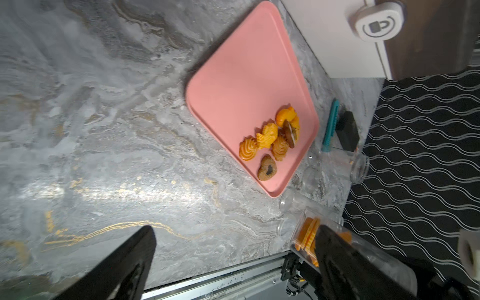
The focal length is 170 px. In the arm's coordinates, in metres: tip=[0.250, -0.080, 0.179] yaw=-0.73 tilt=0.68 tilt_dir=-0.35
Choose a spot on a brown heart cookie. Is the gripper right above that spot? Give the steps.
Brown heart cookie: at (267, 171)
Going straight down, the gripper lands at: (161, 158)
Error right in the picture ≈ 0.194 m
Error up in the picture ≈ -0.060 m
Picture right, in the arm's axes = (cos(yaw), sin(yaw)) = (cos(-0.73), sin(-0.73)) = (0.745, -0.667)
Picture up, in the arm's axes = (-sin(yaw), cos(yaw)) = (0.667, 0.745)
Move = error right · picture right + error up · picture up = 0.194 · (0.745, -0.667) + (-0.060) · (0.667, 0.745) = (0.105, -0.174) m
Target = tip + move = (0.250, -0.080) + (0.105, -0.174) = (0.355, -0.254) m
Distance to move = √(0.105² + (-0.174)²) = 0.203 m
Lined up (within 0.02 m)? 0.203 ≥ 0.02, so no
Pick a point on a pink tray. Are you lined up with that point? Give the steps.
Pink tray: at (249, 81)
Going straight down, the gripper lands at: (161, 158)
Error right in the picture ≈ 0.146 m
Error up in the picture ≈ 0.099 m
Picture right, in the arm's axes = (cos(yaw), sin(yaw)) = (cos(-0.73), sin(-0.73)) = (0.745, -0.667)
Picture up, in the arm's axes = (-sin(yaw), cos(yaw)) = (0.667, 0.745)
Move = error right · picture right + error up · picture up = 0.146 · (0.745, -0.667) + 0.099 · (0.667, 0.745) = (0.175, -0.024) m
Target = tip + move = (0.250, -0.080) + (0.175, -0.024) = (0.425, -0.104) m
Distance to move = √(0.175² + (-0.024)²) = 0.177 m
Lined up (within 0.02 m)? 0.177 ≥ 0.02, so no
